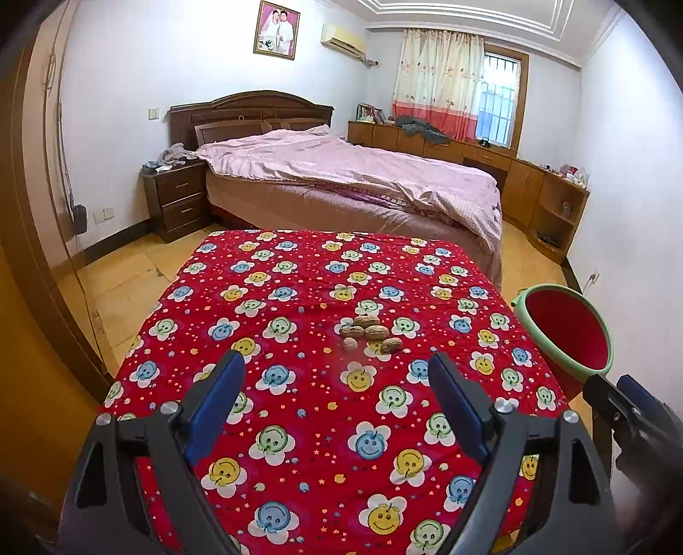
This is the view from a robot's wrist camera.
**Question:** Order the spot at pixel x=444, y=252 and the spot at pixel x=237, y=299 by distance to the camera: which is closest? Answer in a sentence.
**Answer:** Of the spot at pixel x=237, y=299 and the spot at pixel x=444, y=252, the one nearer the lens is the spot at pixel x=237, y=299.

**Question:** Please tell me whether the spot at pixel x=338, y=170 or the spot at pixel x=354, y=86 is farther from the camera. Answer in a sentence.
**Answer:** Of the spot at pixel x=338, y=170 and the spot at pixel x=354, y=86, the more remote from the camera is the spot at pixel x=354, y=86.

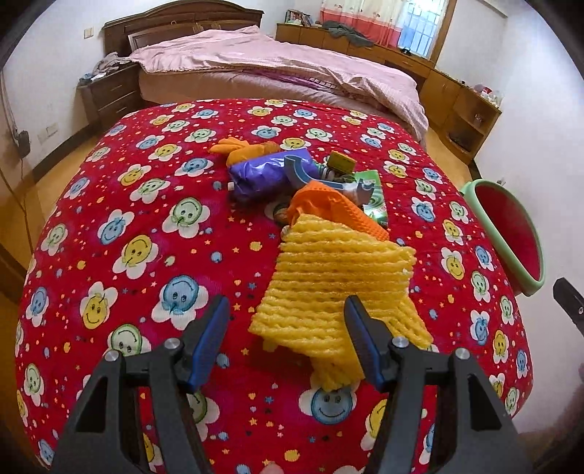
**Question:** Order the spot at pixel x=383, y=238 and the spot at pixel x=273, y=91 by distance to the camera: which is closest? Answer in a sentence.
**Answer:** Of the spot at pixel x=273, y=91 and the spot at pixel x=383, y=238, the one nearer the lens is the spot at pixel x=383, y=238.

**Question:** Please tell me whether the spot at pixel x=211, y=155 or the spot at pixel x=467, y=156 is farther from the camera. Answer in a sentence.
**Answer:** Of the spot at pixel x=211, y=155 and the spot at pixel x=467, y=156, the more remote from the camera is the spot at pixel x=467, y=156.

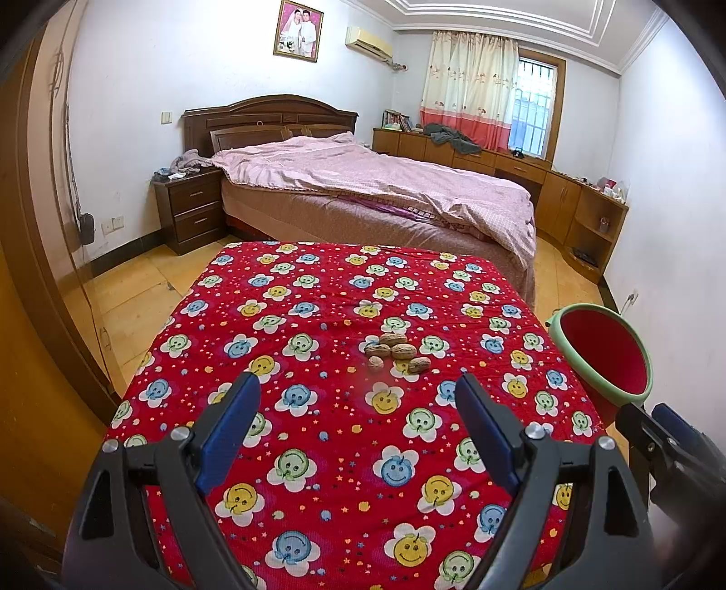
**Question:** Order the spot at pixel x=492, y=185 and the spot at pixel x=421, y=92 by distance to the camera: which is closest? Answer in a sentence.
**Answer:** Of the spot at pixel x=421, y=92 and the spot at pixel x=492, y=185, the one nearer the lens is the spot at pixel x=492, y=185.

**Question:** Please tell me whether the spot at pixel x=175, y=196 or the spot at pixel x=444, y=68 is farther from the camera. Answer in a sentence.
**Answer:** Of the spot at pixel x=175, y=196 and the spot at pixel x=444, y=68, the more remote from the camera is the spot at pixel x=444, y=68.

